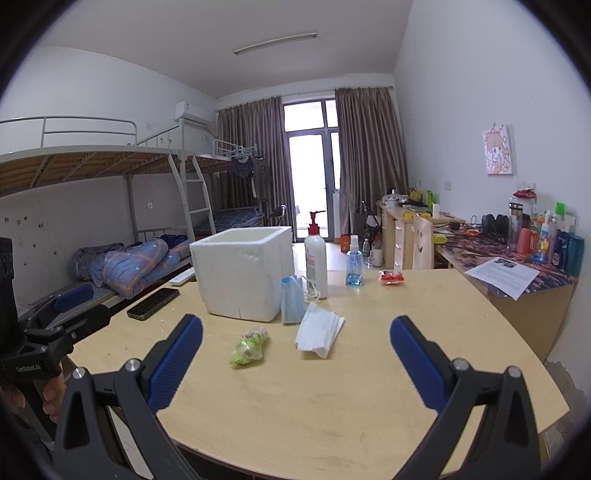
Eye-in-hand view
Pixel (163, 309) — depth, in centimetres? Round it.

about 49 cm

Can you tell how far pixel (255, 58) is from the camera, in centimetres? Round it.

about 246 cm

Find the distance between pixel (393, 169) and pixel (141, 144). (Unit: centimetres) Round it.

about 369 cm

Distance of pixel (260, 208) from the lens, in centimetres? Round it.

about 397 cm

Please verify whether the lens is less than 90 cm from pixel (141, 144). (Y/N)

N

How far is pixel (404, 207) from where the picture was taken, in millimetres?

about 2386 mm

